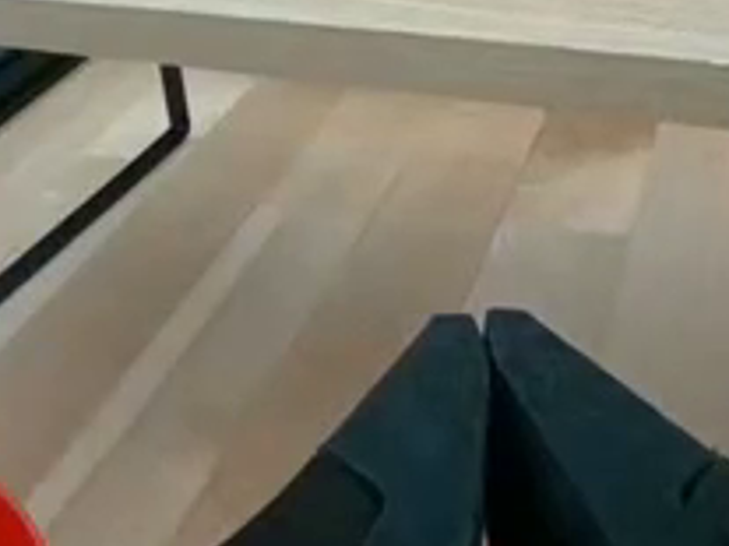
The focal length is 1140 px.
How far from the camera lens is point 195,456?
1.105ft

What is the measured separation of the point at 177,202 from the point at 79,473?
15.2 centimetres

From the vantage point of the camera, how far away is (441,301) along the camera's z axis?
15.42 inches

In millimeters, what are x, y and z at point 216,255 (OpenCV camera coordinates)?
(-55, -7, 425)

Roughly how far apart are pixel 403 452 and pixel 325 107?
1.485 feet

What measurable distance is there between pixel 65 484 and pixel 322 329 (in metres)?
0.098

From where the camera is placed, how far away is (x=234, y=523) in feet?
1.032

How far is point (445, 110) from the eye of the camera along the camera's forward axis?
0.509 metres

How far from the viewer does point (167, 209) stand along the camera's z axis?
1.491 ft

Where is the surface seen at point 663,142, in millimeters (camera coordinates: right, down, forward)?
(125, -55, 473)

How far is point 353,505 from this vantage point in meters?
0.070

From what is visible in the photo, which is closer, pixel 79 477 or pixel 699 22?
pixel 699 22

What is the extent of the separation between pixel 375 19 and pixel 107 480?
0.183 metres

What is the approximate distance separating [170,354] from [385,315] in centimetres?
7.3

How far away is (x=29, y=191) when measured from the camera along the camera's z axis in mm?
475

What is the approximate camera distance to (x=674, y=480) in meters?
0.073

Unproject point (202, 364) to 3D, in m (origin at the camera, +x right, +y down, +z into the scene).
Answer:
(-0.052, 0.029, 0.372)

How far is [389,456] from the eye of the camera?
0.076 meters
